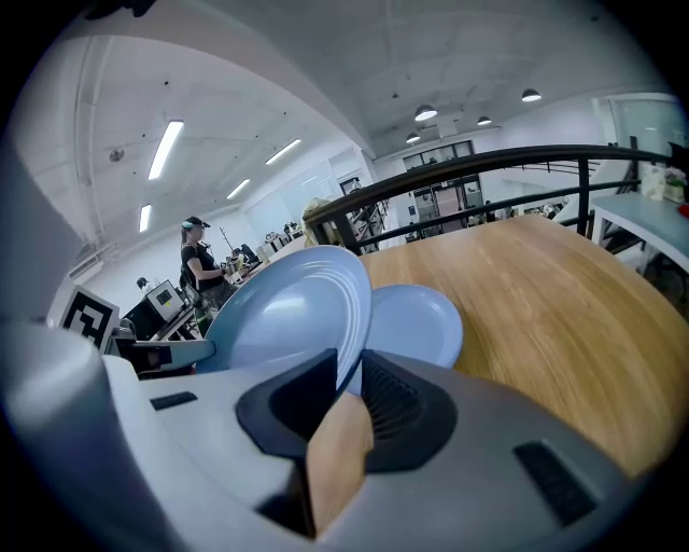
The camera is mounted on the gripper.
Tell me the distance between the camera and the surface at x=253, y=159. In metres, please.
~3.87 metres
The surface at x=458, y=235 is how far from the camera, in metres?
~0.51 metres
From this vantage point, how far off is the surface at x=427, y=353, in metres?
~0.22 metres
